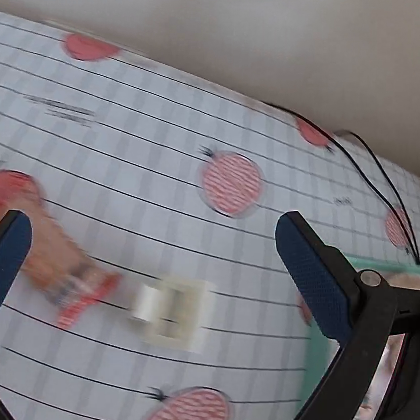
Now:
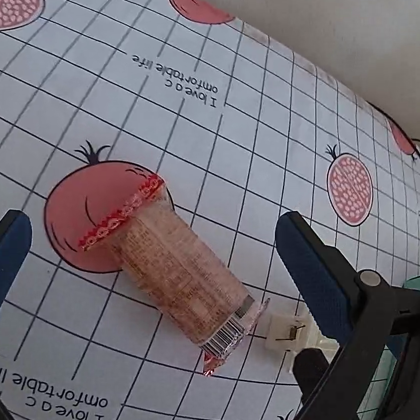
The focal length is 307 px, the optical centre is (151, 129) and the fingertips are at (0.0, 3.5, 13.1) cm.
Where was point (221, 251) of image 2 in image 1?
[79, 235]
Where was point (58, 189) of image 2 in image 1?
out of view
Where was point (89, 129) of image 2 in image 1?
out of view
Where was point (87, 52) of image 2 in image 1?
out of view
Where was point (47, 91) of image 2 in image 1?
out of view
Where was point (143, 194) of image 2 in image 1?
[20, 190]
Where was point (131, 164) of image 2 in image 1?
[16, 172]
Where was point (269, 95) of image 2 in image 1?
[142, 111]
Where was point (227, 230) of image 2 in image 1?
[87, 218]
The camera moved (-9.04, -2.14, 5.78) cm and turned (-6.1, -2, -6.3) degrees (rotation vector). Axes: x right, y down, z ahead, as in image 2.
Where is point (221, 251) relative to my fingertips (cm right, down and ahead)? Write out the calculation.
In image 1: (79, 235)
Lens distortion: too large to triangulate
Depth by eye ≈ 16.2 cm
Right of the camera ≈ 4.0 cm
Down from the camera ≈ 7.0 cm
From the fingertips = (right, down, depth) − fingertips = (4.0, 7.0, 16.2) − (0.0, 3.5, 13.1) = (4.0, 3.5, 3.1) cm
Between the fingers? no
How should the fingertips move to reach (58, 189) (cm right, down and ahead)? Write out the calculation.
In image 1: out of view, so can't triangulate
Depth by eye ≈ 15.5 cm
Right of the camera ≈ -4.9 cm
Down from the camera ≈ 3.2 cm
From the fingertips = (right, down, depth) − fingertips = (-4.9, 3.2, 15.5) − (0.0, 3.5, 13.1) = (-4.9, -0.3, 2.4) cm
Between the fingers? no
